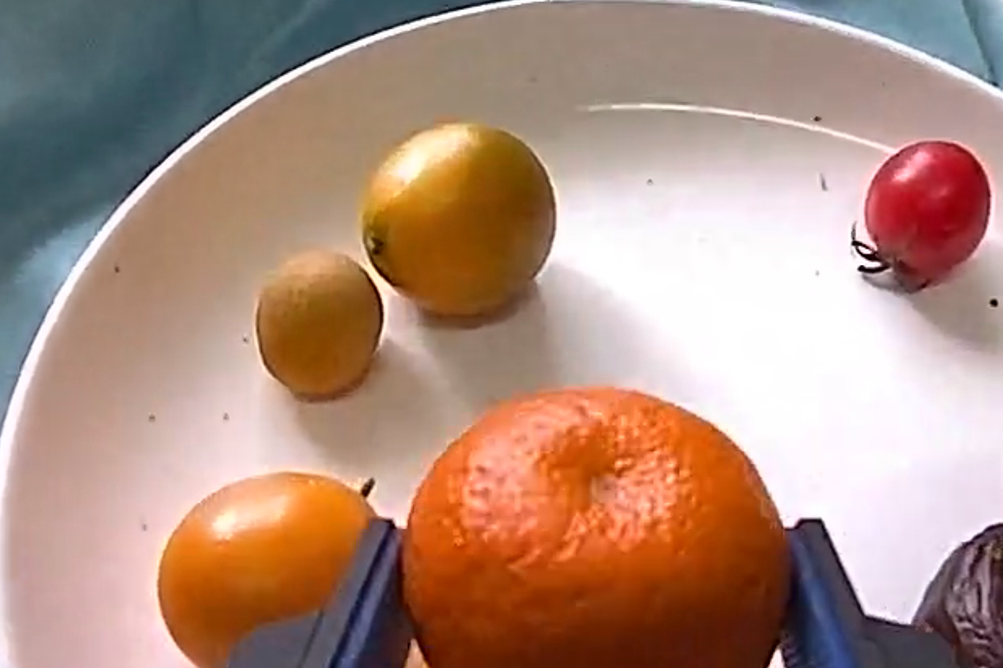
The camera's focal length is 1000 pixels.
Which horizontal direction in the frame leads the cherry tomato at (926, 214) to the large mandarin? left
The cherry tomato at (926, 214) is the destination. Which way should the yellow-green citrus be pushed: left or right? right
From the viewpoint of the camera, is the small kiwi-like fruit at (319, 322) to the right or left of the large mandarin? left
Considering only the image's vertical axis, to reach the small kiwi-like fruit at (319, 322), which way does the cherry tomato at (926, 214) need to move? down
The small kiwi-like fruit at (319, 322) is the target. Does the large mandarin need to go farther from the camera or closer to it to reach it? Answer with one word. farther
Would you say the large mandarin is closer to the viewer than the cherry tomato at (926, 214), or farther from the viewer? closer
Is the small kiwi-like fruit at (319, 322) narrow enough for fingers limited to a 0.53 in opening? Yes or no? no
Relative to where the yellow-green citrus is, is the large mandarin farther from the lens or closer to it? closer
